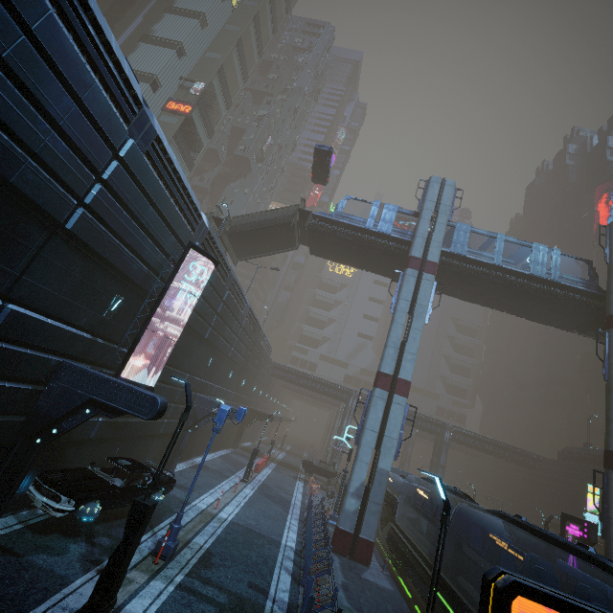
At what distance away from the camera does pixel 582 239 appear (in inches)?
2800

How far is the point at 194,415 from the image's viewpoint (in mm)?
20531

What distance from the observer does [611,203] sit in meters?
64.6

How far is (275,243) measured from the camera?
28594 mm

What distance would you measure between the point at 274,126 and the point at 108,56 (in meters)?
56.4

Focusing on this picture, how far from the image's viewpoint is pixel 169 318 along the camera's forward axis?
15312 millimetres

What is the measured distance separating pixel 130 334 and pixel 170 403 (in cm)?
695

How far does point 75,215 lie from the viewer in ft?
28.6

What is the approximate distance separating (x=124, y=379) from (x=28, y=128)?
8.66 meters

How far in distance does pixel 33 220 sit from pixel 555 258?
3082 centimetres

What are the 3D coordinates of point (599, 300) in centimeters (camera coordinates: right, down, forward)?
(2175, -46, 2278)

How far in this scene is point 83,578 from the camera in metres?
8.35

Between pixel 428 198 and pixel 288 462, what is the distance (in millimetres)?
36673

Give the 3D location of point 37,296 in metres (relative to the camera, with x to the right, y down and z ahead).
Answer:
(-7.51, -0.28, 8.57)

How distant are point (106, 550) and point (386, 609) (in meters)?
11.1

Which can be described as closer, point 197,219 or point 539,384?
point 197,219

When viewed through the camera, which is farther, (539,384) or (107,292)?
(539,384)

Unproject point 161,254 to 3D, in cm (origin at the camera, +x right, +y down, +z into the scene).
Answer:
(-608, -219, 1284)

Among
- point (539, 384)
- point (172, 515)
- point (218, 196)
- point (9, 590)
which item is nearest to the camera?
point (9, 590)

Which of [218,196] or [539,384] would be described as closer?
[218,196]

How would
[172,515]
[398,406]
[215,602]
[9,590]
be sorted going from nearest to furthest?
[9,590], [215,602], [172,515], [398,406]

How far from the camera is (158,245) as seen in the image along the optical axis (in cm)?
1262

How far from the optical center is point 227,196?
174 feet
